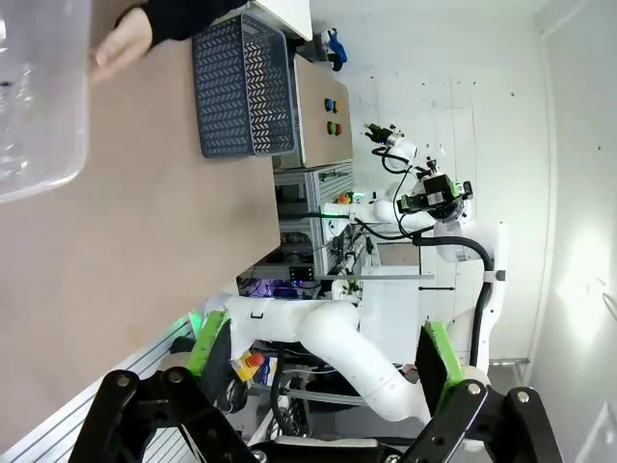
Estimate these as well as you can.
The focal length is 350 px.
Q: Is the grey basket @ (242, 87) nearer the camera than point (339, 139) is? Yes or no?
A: Yes
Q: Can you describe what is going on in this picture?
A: The view is turned on its side and looks past black gripper fingers with green parts toward a workspace with a brown tabletop. White robot arms with black cables stand near pale walls, and a grey basket and a clear plastic container are at the table. A person's hand in a dark sleeve reaches in from the top left.
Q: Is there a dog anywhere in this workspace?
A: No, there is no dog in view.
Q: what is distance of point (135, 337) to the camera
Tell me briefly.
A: Point (135, 337) appears at a camera distance of 51.4 centimeters.
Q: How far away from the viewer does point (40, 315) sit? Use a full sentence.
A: The estimated depth of point (40, 315) from the camera is 34.9 centimeters.
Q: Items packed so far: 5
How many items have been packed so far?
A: 5 items
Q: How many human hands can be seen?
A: One human hand is visible.
